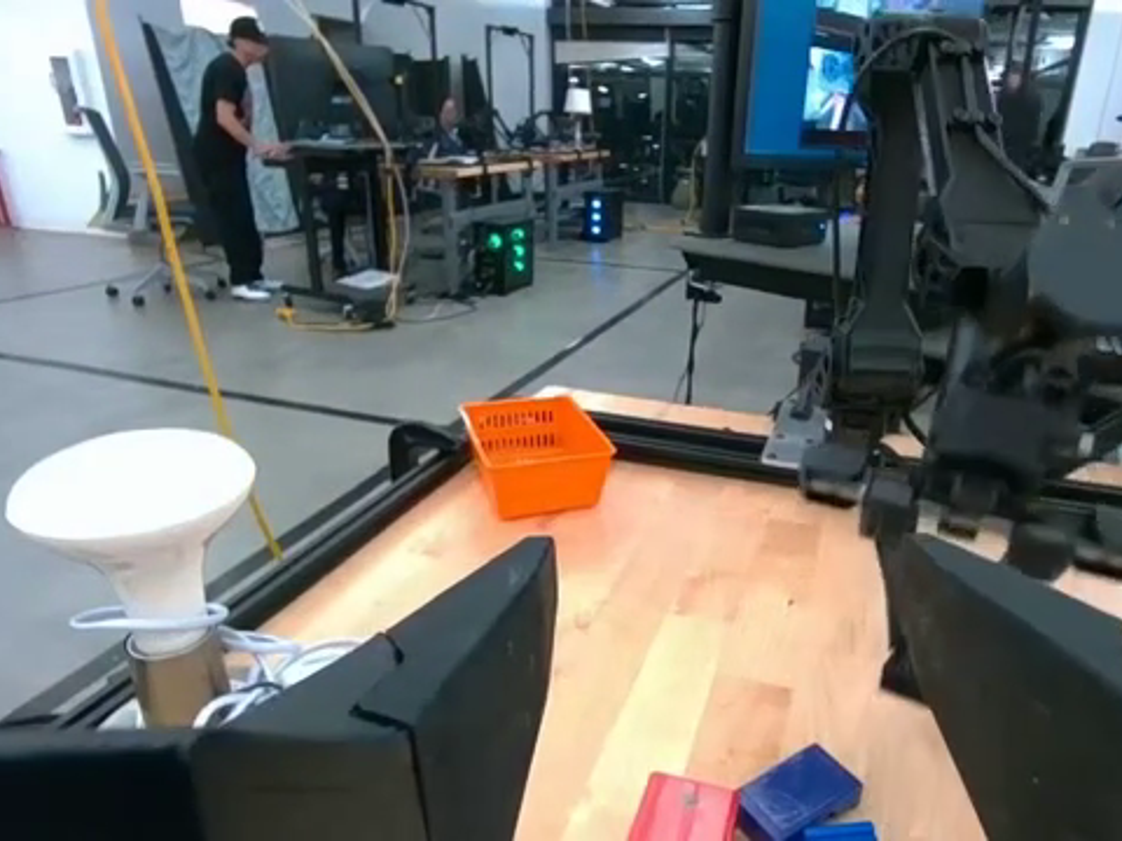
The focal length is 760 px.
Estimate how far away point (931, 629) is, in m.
0.095
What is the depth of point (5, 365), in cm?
353.6
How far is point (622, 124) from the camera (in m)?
5.310
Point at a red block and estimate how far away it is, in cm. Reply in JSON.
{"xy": [676, 802], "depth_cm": 35.7}
